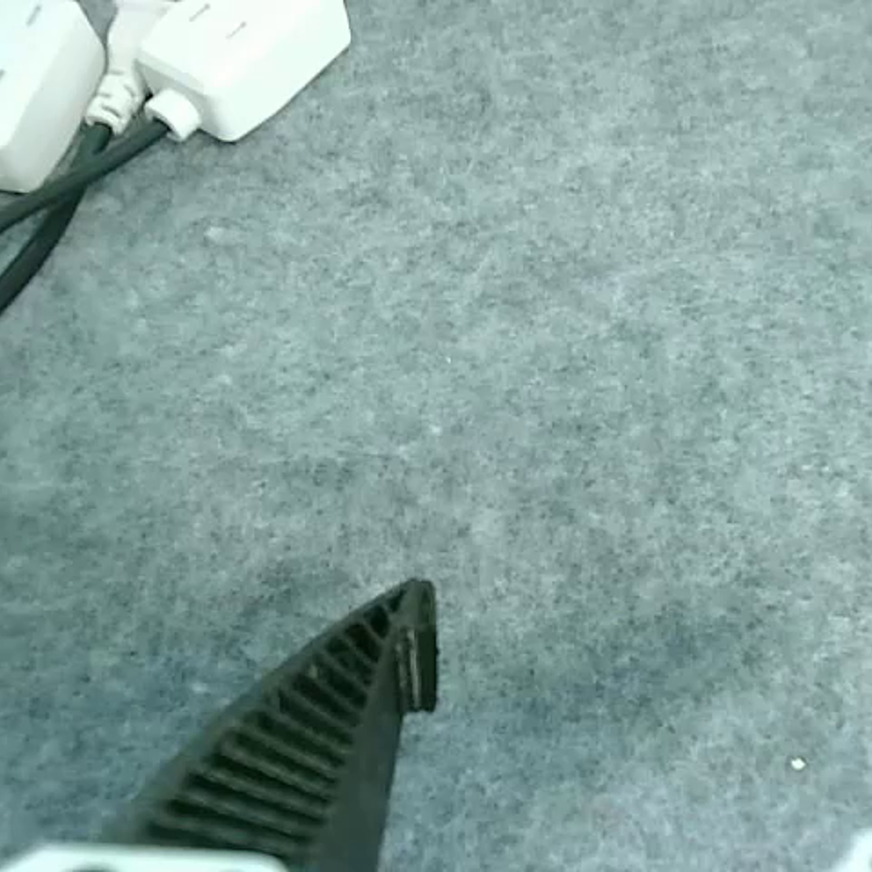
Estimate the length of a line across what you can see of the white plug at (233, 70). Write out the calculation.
Actual size ≈ 4.3 cm
Opposite edges: (140, 70), (322, 70)
Apparent size = 322 - 140 = 182 px
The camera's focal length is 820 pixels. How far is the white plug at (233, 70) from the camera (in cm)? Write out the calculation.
Depth = focal length * actual size / apparent size = 820 * 4.3 / 182 = 19.4 cm
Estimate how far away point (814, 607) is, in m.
0.156
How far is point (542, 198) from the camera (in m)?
0.196
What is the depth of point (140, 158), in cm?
20.0
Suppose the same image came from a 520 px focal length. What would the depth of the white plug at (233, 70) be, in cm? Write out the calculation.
Depth = focal length * actual size / apparent size = 520 * 4.3 / 182 = 12.3 cm
